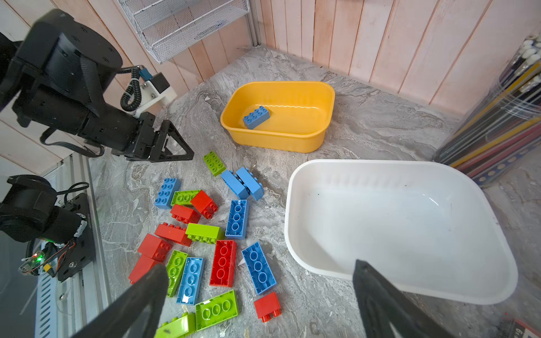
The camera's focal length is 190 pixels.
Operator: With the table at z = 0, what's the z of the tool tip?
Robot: around 23.0 centimeters
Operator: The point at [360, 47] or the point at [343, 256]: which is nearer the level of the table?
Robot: the point at [343, 256]
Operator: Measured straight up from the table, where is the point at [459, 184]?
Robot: around 5.2 centimeters
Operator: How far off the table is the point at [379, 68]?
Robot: around 1.9 centimeters
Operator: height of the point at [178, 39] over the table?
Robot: around 15.0 centimeters
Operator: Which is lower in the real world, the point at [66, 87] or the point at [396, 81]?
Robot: the point at [396, 81]
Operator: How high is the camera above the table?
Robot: around 33.3 centimeters
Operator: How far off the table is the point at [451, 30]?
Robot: around 11.3 centimeters
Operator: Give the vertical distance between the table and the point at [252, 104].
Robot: around 1.6 centimeters
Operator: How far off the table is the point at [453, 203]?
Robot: around 2.4 centimeters
